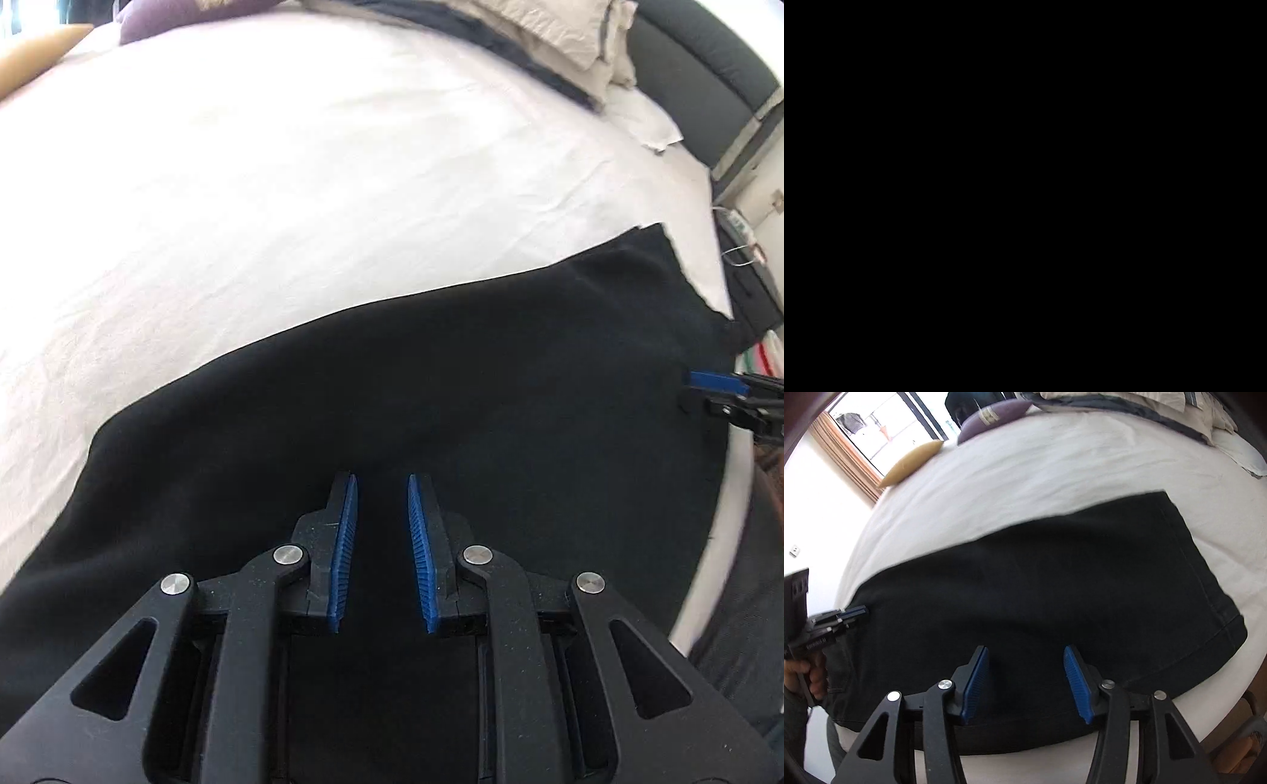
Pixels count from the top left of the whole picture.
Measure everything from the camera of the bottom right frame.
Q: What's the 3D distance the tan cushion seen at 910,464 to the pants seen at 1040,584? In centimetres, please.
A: around 107.4 cm
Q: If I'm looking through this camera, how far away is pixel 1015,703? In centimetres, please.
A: around 12.3 cm
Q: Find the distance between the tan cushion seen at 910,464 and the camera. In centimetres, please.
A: around 64.4 cm
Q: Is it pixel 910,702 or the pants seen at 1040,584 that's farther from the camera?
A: the pants seen at 1040,584
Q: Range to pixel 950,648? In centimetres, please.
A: around 14.6 cm
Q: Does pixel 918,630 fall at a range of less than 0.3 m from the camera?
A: yes
